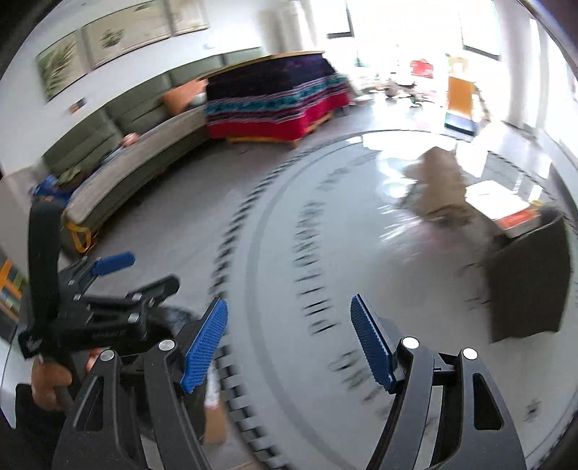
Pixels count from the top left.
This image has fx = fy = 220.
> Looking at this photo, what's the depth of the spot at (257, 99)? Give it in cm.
Somewhere near 121.8 cm.
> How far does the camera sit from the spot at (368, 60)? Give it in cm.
I'd say 250.0 cm.
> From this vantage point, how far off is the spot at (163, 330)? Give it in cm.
Roughly 48.4 cm.
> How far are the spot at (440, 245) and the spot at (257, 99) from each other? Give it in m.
~1.419 m
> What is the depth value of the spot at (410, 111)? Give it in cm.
Its depth is about 183.4 cm.
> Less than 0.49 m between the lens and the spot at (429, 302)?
yes
